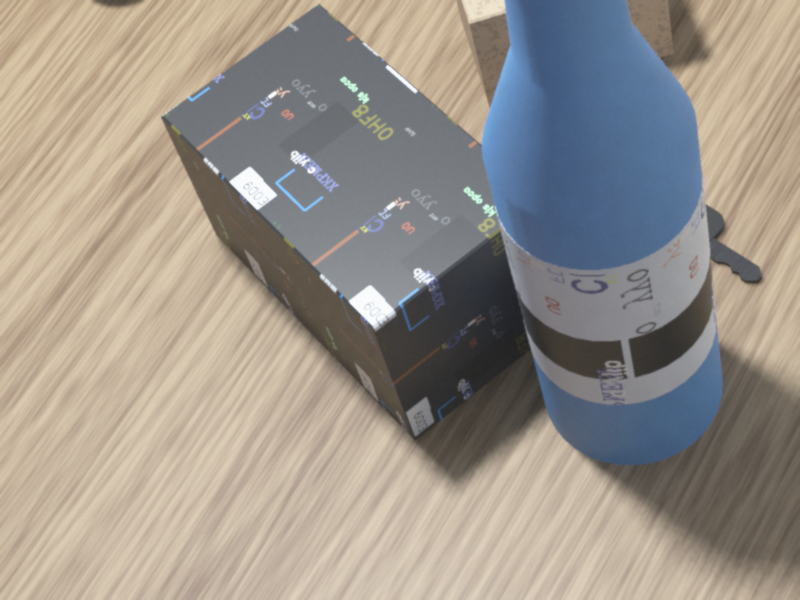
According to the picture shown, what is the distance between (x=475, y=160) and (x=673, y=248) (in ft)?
0.329

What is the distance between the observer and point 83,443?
66.7 centimetres

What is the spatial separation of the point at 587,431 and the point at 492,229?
0.242 ft

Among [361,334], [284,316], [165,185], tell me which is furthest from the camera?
[165,185]

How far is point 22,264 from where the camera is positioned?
28.24 inches

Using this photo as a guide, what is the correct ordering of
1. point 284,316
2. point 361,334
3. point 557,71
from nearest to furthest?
point 557,71, point 361,334, point 284,316

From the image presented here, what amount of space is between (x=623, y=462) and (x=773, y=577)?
0.205 feet

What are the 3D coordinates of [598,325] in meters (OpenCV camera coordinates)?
(0.058, 0.007, 0.551)

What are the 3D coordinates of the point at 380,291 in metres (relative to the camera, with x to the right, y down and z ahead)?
(-0.006, -0.003, 0.590)

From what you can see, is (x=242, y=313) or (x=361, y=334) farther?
(x=242, y=313)

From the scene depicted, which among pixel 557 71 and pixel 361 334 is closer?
pixel 557 71

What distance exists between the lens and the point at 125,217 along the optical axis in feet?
2.364

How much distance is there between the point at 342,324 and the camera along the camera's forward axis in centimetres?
61.7

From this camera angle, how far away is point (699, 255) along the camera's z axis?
550mm

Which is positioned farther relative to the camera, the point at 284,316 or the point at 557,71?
the point at 284,316

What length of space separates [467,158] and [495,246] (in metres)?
0.033

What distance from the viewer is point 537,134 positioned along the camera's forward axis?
0.497 meters

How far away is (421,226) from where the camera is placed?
60.0 cm

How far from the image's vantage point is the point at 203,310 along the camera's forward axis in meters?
0.689

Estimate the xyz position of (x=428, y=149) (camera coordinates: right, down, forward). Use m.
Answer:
(0.009, -0.049, 0.617)

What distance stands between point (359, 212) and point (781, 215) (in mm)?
157

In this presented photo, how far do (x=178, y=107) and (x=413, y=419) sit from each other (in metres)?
0.134

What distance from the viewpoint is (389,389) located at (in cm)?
62.1
